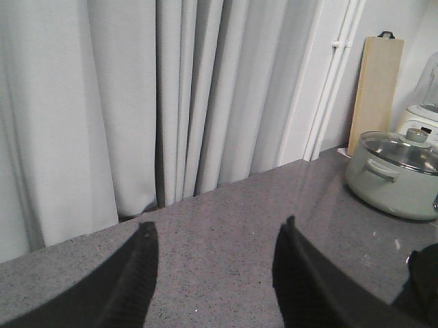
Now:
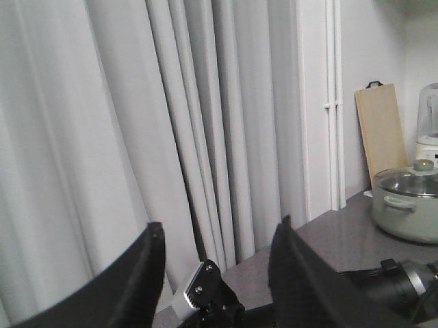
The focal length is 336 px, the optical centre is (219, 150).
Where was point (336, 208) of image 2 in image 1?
[307, 159]
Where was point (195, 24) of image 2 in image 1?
out of view
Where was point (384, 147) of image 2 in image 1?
[372, 107]
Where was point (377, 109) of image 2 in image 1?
[380, 64]
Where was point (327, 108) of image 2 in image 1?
[335, 47]
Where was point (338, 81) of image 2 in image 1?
[356, 18]
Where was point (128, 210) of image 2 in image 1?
[78, 108]
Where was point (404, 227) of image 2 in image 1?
[376, 194]
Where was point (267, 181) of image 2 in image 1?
[249, 114]
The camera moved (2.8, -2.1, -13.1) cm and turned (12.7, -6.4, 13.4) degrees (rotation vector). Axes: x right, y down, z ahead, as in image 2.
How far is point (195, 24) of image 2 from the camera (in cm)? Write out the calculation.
In image 1: out of view, so can't triangulate
Depth by eye ≈ 73.5 cm
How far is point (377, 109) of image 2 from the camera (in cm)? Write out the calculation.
In image 1: (380, 64)
Lens distortion: small
Without the rotation = (380, 64) rotated by (-12.7, 6.4, -13.4) degrees = (404, 98)
Disparity in x = 404 - 377 = 27 px
Pixels from centre = 404 - 219 = 185 px
Depth = (focal length × move right - pixels from centre × move ahead) / disparity = (336 × 2.8 - 185 × (-13.1)) / 27 = (940.8 - (-2423.5)) / 27 = 3364.3 / 27 = 124.6 cm
